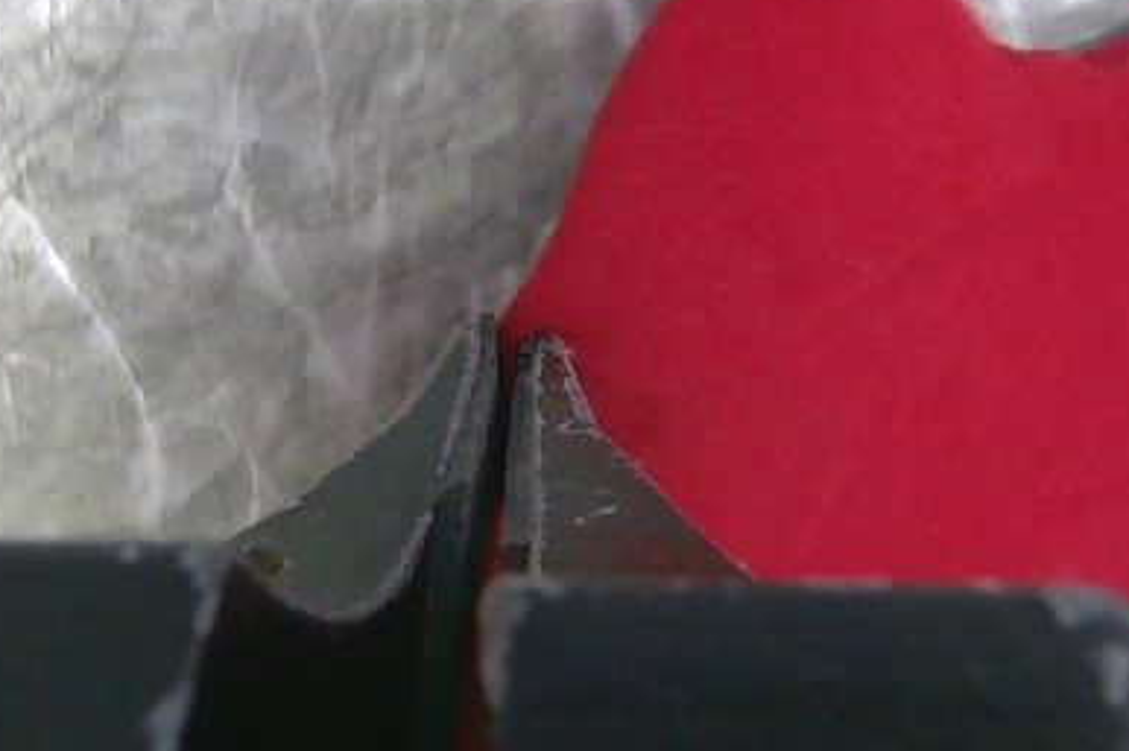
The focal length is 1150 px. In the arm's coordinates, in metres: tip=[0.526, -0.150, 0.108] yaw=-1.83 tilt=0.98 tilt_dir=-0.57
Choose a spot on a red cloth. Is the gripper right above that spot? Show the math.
Red cloth: pixel (931, 302)
Spot straight below the gripper: (352, 321)
Gap right in the picture ≈ 0.129 m
Gap up in the picture ≈ 0.003 m
Picture right, in the arm's axes = (cos(yaw), sin(yaw)) = (cos(-1.83), sin(-1.83)) = (-0.256, -0.967)
Picture up, in the arm's axes = (-sin(yaw), cos(yaw)) = (0.967, -0.256)
Move = gap right × picture right + gap up × picture up = 0.129 × (-0.256, -0.967) + 0.003 × (0.967, -0.256) = (-0.030, -0.126) m
New position = tip + move = (0.526, -0.150) + (-0.030, -0.126) = (0.496, -0.276) m
Distance to move = √((-0.030)² + (-0.126)²) = 0.130 m
Lined up (within 0.02 m)? 0.130 ≥ 0.02, so no
